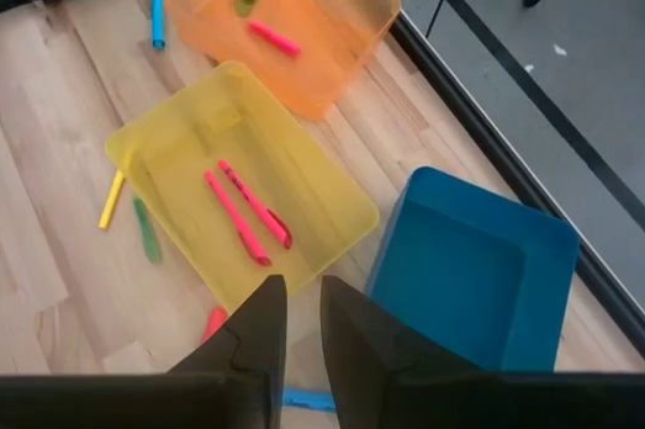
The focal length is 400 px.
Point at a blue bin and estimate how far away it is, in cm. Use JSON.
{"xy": [475, 264], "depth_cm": 47.4}
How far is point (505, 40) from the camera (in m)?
1.652
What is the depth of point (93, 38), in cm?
54.5
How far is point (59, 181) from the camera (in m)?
0.481
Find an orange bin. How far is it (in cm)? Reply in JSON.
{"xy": [338, 28], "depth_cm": 56.6}
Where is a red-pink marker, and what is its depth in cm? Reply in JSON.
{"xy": [286, 44], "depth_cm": 54.2}
